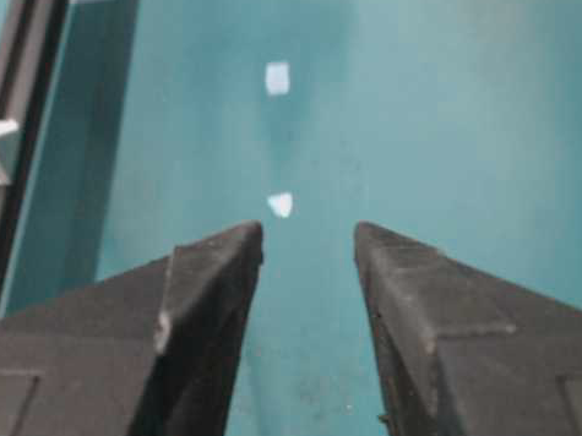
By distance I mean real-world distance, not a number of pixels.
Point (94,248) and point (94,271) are 1.1 cm apart.
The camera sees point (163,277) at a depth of 10.6 cm.
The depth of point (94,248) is 32.6 cm.
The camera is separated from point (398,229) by 32.9 cm.
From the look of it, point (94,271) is 32.1 cm from the camera.
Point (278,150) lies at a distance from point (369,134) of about 4.2 cm.
